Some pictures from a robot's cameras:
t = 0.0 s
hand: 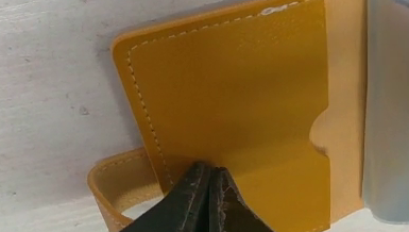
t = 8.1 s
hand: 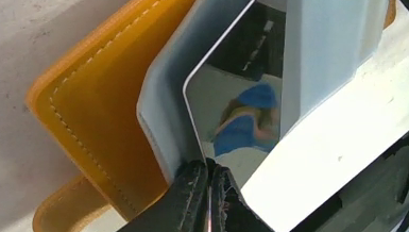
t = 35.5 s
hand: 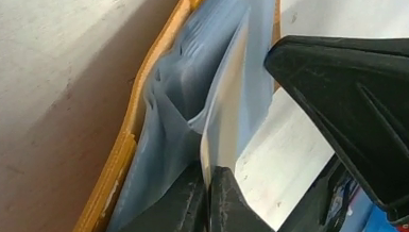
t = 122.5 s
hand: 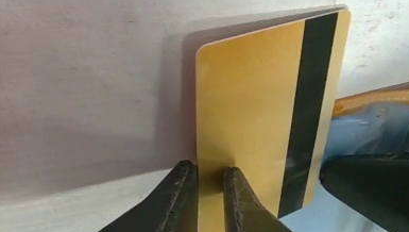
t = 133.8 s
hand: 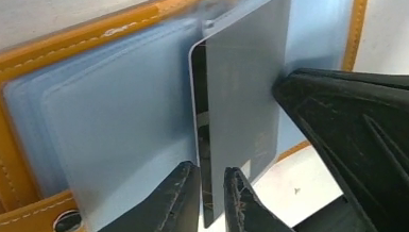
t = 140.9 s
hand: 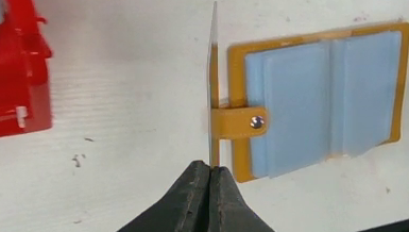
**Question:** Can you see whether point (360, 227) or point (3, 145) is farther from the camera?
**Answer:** point (360, 227)

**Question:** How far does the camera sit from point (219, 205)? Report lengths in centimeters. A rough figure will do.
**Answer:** 10 centimetres

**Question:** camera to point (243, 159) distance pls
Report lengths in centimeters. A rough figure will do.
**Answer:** 34 centimetres

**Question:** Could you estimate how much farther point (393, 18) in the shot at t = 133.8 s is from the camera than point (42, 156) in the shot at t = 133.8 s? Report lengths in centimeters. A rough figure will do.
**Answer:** 10 centimetres

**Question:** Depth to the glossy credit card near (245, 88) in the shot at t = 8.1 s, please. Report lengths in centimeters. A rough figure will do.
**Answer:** 14 centimetres

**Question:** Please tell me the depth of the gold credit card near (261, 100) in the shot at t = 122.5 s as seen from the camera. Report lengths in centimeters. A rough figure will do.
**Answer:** 14 centimetres

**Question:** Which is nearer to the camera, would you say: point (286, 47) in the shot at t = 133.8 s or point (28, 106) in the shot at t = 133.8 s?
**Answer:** point (28, 106) in the shot at t = 133.8 s

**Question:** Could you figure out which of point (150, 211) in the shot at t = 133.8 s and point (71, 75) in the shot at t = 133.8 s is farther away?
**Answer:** point (71, 75) in the shot at t = 133.8 s

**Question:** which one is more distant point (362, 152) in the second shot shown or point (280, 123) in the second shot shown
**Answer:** point (362, 152) in the second shot shown

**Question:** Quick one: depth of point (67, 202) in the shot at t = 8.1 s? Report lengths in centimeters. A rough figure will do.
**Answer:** 14 centimetres

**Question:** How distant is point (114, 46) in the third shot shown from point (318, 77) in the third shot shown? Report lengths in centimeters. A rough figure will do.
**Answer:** 9 centimetres

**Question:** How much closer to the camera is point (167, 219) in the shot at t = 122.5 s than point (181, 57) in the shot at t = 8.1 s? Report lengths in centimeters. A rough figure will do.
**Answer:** 2 centimetres

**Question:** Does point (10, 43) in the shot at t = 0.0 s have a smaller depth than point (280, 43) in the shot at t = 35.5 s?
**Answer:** yep

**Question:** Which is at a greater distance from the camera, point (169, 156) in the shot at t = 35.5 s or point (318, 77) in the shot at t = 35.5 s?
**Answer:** point (318, 77) in the shot at t = 35.5 s

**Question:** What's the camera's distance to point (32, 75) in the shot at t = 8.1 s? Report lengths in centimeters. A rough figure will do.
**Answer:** 12 centimetres

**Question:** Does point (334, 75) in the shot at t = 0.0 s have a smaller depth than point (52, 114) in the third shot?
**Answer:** nope

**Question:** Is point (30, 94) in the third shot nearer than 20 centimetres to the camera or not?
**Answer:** yep

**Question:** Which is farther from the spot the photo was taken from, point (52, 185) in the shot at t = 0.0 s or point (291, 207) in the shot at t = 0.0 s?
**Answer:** point (291, 207) in the shot at t = 0.0 s

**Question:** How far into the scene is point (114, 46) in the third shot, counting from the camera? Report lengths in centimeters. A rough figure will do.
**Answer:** 13 centimetres

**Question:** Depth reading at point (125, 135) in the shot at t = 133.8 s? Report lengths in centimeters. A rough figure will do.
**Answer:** 15 centimetres

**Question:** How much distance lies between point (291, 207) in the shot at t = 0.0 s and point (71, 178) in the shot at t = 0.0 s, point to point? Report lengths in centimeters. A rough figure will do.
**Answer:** 8 centimetres

